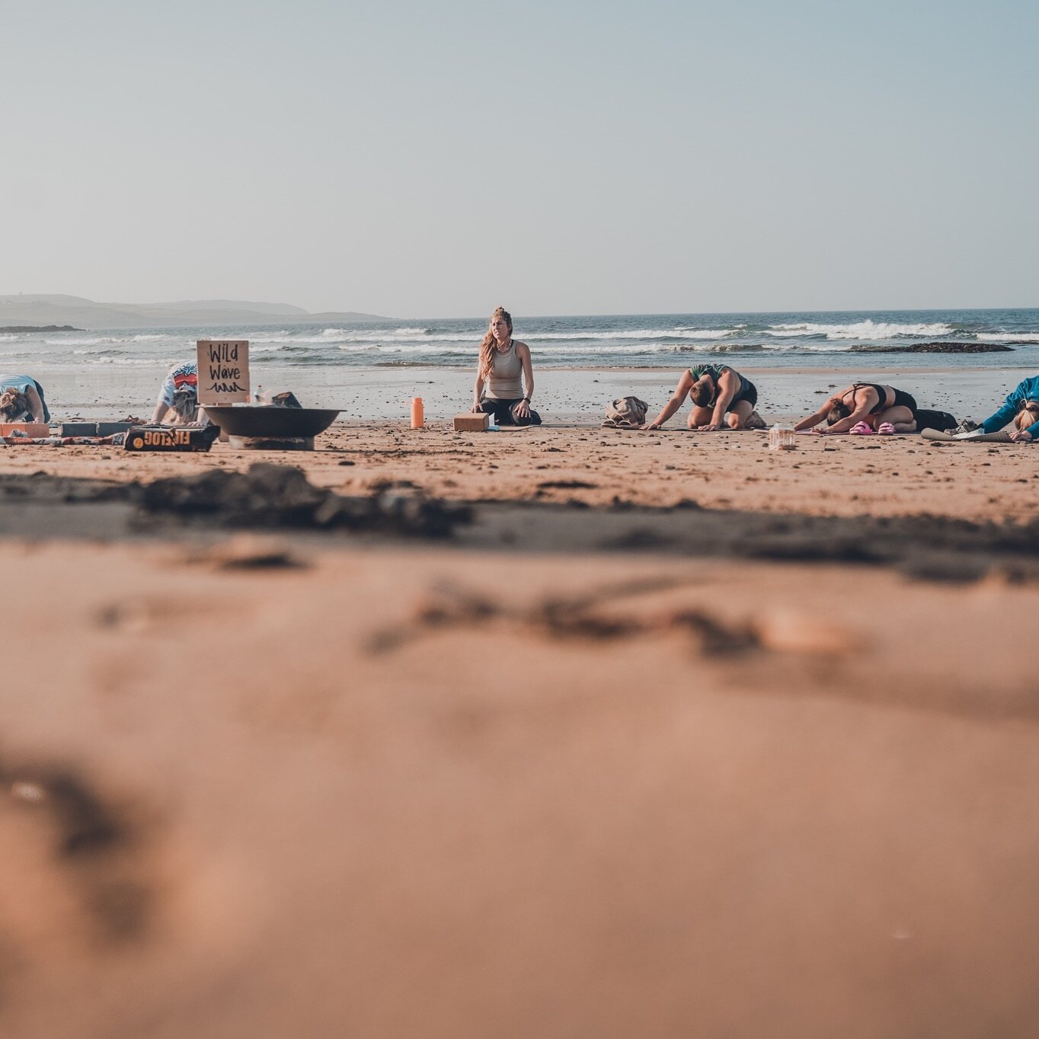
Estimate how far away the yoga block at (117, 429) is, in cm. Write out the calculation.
Endpoints: (96, 425), (134, 424)
Physical size ≈ 30.3 cm
Size in pixels = √((134 − 96)² + (425 − 424)²) = 38 px
Focal length ≈ 1060 px
Distance from the camera = focal length × physical size ÷ size in pixels = 1060 × 30.3 ÷ 38 = 845.2 cm
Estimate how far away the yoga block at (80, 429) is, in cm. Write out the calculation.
Endpoints: (60, 429), (96, 428)
Physical size ≈ 29.0 cm
Size in pixels = √((96 − 60)² + (429 − 428)²) = 36 px
Distance from the camera = focal length × physical size ÷ size in pixels = 1060 × 29.0 ÷ 36 = 853.9 cm
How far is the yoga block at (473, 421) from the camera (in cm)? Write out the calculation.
Endpoints: (452, 421), (489, 421)
Physical size ≈ 33.9 cm
Size in pixels = 489 − 452 = 37 px
Distance from the camera = focal length × physical size ÷ size in pixels = 1060 × 33.9 ÷ 37 = 971.2 cm
